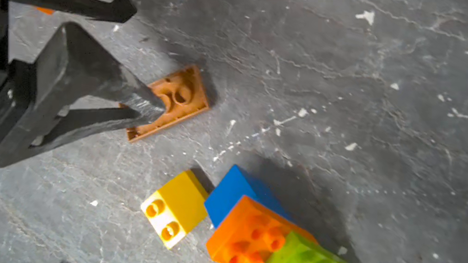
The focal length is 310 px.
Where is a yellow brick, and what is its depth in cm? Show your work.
Position in the image: (177, 206)
Edge pixels: (162, 186), (193, 228)
Size in the image = √((193 - 162)² + (228 - 186)²) = 52 px
True size ≈ 3.2 cm
Distance = focal length · true size / size in the image = 310 · 3.2 / 52 = 19.1 cm
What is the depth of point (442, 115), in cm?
19.3
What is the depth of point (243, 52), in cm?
22.5
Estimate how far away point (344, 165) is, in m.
0.203
